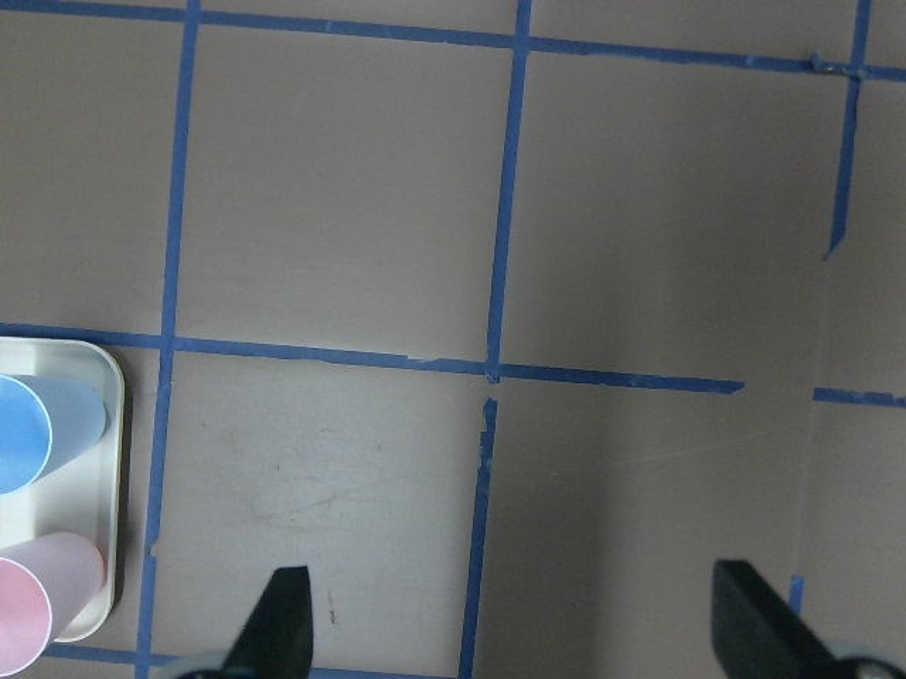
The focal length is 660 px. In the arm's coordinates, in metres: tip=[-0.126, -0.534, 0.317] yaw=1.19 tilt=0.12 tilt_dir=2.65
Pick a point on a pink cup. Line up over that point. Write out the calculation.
Pink cup: pixel (51, 573)
Going straight down, the gripper lands at: (472, 421)
Gap right in the image: about -0.274 m
Gap up in the image: about -0.086 m
Image right, in the arm's axes = (cos(yaw), sin(yaw)) = (cos(1.19), sin(1.19)) = (0.372, 0.928)
Image up, in the arm's axes = (-sin(yaw), cos(yaw)) = (-0.928, 0.372)
Move = gap right * image right + gap up * image up = -0.274 * (0.372, 0.928) + (-0.086) * (-0.928, 0.372) = (-0.022, -0.286) m
New position = tip + move = (-0.126, -0.534) + (-0.022, -0.286) = (-0.148, -0.820) m
Distance to move = sqrt((-0.022)^2 + (-0.286)^2) = 0.287 m
Already lined up (within 0.02 m)? 0.287 >= 0.02, so no
